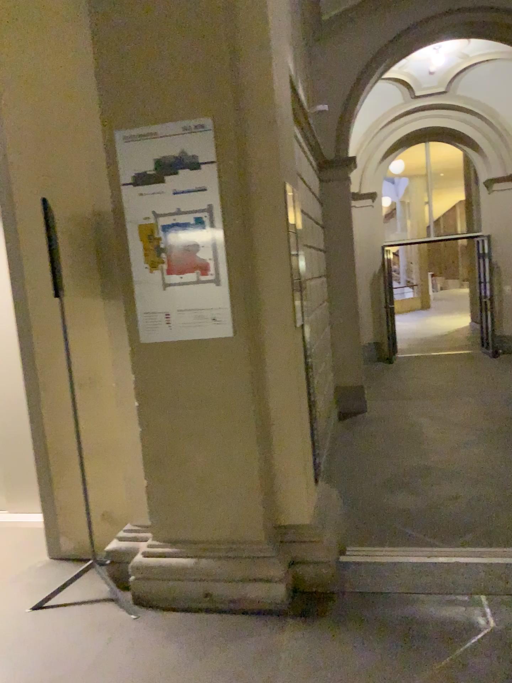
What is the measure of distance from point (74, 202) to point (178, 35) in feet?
3.01

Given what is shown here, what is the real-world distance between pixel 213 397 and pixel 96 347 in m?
0.78

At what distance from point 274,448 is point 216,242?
0.95m

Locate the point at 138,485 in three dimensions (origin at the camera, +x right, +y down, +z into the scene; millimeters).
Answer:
(-574, 748, 2797)

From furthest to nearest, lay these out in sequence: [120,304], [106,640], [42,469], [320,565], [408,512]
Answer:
1. [408,512]
2. [42,469]
3. [120,304]
4. [320,565]
5. [106,640]

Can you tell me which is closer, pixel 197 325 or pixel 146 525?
pixel 197 325

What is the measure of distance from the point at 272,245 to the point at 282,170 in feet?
1.12

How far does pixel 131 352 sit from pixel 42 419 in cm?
82

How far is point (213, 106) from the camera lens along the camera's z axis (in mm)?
2311

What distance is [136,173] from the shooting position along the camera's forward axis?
7.90 feet

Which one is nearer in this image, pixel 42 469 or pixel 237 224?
pixel 237 224

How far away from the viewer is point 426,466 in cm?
495

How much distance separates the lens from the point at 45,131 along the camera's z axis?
9.27 ft

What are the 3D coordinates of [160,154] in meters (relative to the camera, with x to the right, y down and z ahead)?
(-0.40, -0.75, 2.38)

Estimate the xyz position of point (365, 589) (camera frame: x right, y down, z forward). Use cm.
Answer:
(49, 113, 251)

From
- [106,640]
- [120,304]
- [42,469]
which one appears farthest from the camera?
[42,469]

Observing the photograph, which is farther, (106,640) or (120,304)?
(120,304)

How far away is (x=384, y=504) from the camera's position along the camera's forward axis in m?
4.32

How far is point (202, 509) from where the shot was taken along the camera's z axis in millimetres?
2553

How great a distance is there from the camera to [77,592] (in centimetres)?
268

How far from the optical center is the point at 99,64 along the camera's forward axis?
243cm

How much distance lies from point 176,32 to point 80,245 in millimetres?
1074

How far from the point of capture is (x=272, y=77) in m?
2.47
